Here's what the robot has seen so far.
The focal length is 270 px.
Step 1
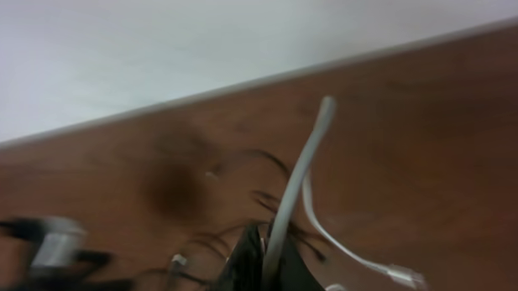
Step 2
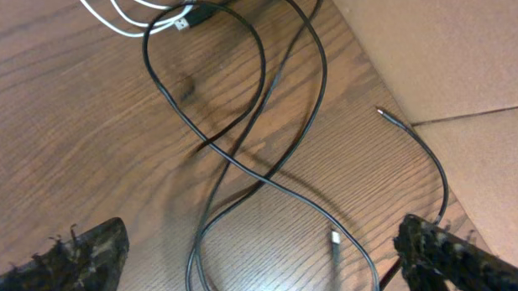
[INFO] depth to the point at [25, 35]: 0.281 m
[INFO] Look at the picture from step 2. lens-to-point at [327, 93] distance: 0.307 m
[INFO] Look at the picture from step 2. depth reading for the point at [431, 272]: 0.079 m
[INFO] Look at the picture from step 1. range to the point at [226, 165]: 0.550 m
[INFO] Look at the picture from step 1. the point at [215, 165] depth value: 0.557 m
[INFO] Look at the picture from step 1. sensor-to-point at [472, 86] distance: 0.462 m
